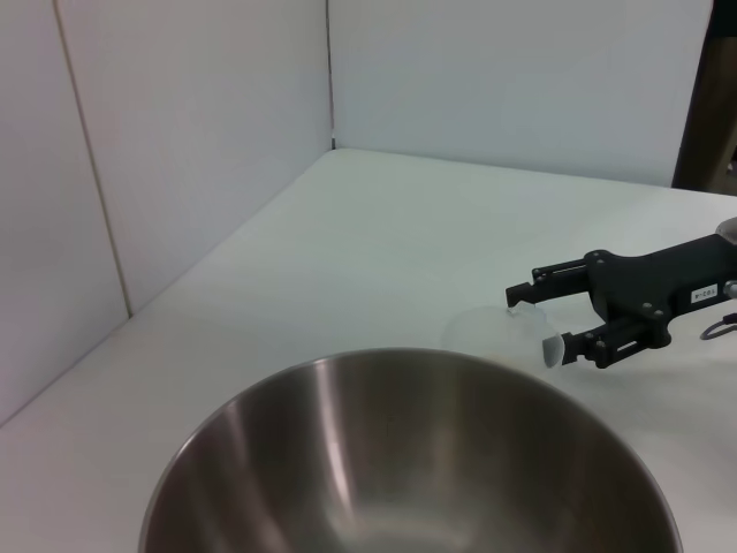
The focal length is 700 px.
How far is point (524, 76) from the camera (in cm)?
75.2
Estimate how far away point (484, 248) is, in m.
0.654
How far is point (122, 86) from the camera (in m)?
0.513
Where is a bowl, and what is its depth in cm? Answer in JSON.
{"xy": [385, 449], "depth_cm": 39.7}
